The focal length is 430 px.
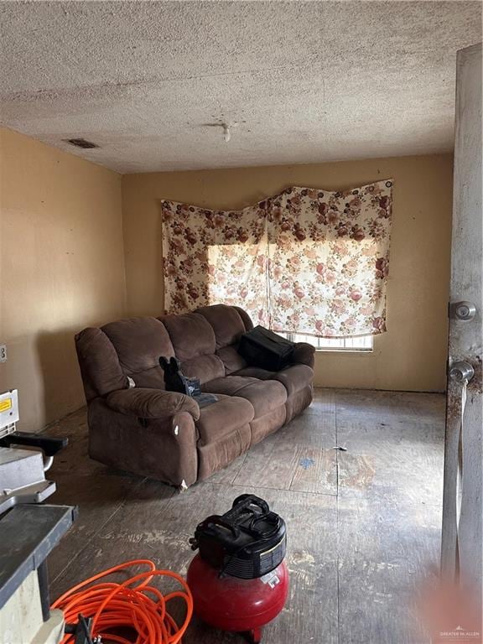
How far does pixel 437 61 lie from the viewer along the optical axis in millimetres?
2164

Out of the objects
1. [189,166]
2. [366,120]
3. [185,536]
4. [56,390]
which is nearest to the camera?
[185,536]

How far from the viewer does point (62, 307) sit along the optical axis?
147 inches

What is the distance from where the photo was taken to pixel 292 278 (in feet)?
14.6

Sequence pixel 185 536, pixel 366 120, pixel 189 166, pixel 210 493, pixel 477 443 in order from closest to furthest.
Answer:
1. pixel 477 443
2. pixel 185 536
3. pixel 210 493
4. pixel 366 120
5. pixel 189 166

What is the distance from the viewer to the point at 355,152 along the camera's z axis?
3.95 meters

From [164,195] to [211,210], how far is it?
0.58m

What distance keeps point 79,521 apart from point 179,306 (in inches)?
111

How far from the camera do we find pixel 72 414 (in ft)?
12.6

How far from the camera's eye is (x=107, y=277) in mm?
4480

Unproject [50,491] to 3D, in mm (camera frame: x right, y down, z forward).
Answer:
(-427, 380, 955)

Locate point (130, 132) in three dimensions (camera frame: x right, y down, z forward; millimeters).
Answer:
(-849, -1451, 3264)

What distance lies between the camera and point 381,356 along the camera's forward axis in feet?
14.4

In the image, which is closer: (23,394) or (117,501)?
(117,501)

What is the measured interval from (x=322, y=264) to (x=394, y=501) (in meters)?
2.56

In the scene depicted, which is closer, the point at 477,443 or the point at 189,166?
the point at 477,443

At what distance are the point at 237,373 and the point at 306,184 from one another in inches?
81.9

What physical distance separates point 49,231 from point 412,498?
331cm

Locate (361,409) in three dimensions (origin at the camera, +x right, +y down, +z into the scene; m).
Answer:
(1.09, 0.79, 3.86)

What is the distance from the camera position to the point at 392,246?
423cm

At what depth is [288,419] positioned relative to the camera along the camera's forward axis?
345cm

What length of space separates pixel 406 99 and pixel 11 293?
3025 mm

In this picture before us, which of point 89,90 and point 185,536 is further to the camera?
point 89,90
